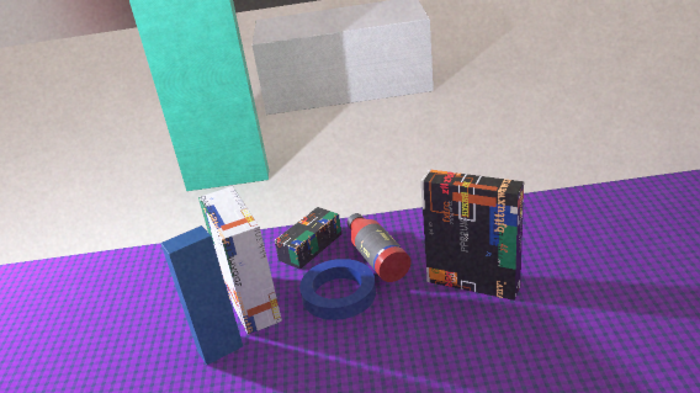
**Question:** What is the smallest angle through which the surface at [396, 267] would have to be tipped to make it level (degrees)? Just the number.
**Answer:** 90

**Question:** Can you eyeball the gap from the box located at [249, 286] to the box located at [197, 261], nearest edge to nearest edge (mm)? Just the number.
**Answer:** 16

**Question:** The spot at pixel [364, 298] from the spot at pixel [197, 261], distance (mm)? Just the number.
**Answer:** 258

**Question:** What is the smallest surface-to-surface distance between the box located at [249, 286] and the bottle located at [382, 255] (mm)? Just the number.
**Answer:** 160

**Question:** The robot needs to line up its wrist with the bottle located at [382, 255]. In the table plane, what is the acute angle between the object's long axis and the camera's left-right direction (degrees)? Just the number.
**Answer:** 66

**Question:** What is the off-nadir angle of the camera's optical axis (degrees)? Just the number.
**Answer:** 58

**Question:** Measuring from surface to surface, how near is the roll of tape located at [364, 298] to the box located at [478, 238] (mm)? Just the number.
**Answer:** 79

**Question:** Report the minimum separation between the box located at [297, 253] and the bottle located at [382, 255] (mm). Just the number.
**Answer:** 14

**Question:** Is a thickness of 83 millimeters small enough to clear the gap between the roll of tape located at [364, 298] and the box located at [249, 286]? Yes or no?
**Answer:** No

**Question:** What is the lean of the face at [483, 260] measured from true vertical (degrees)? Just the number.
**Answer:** 0

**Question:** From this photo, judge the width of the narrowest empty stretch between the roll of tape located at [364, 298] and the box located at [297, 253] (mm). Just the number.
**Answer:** 38

